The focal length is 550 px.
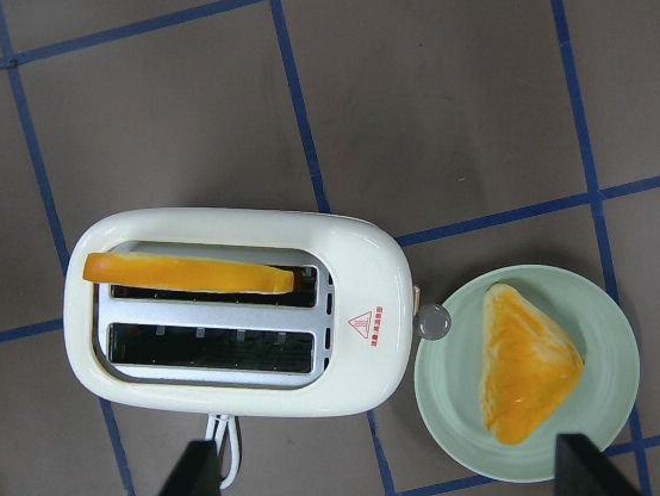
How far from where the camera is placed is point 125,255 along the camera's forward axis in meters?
0.275

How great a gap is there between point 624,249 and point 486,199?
0.135 meters

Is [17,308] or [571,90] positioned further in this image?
[17,308]

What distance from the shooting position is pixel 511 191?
19.42 inches

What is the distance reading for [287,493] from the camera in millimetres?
534

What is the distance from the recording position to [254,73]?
492mm

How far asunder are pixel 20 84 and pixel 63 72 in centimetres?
4.1

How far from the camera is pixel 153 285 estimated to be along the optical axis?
0.271 m

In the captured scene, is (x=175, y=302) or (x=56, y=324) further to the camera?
(x=56, y=324)

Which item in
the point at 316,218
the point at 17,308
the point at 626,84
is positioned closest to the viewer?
the point at 316,218

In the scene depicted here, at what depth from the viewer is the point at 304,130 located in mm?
496

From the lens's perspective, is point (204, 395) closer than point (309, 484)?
Yes

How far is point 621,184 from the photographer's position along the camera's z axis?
1.602 feet

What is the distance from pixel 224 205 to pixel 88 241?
167 mm

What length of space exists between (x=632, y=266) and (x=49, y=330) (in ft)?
1.790

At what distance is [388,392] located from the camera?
1.149ft

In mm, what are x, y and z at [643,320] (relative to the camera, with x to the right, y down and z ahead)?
(291, 67, 501)

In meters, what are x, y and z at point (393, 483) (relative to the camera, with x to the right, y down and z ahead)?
(0.061, 0.226, 0.529)

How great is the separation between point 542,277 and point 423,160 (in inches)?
5.86

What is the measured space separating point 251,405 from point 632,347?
0.344 metres

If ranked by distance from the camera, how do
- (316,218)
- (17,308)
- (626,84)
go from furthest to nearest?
1. (17,308)
2. (626,84)
3. (316,218)

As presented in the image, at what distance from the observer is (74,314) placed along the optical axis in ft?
1.156

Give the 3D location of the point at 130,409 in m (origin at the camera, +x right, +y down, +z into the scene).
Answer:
(-0.191, 0.154, 0.533)
